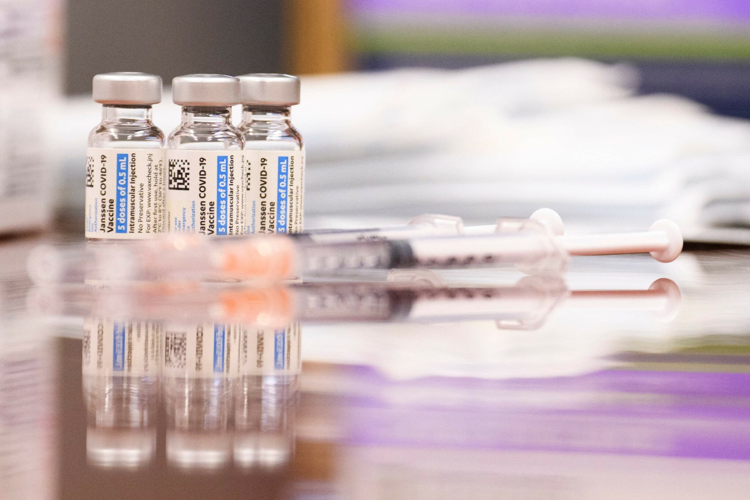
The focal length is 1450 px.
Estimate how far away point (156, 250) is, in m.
0.274
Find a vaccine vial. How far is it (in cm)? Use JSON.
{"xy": [126, 159], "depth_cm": 30.4}
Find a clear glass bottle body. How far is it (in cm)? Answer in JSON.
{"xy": [125, 134], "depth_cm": 31.6}
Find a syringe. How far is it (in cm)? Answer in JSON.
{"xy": [339, 255], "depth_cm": 29.4}
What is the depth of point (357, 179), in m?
0.415
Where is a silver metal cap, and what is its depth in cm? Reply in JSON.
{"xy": [127, 88], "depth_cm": 30.3}
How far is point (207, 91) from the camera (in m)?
0.301
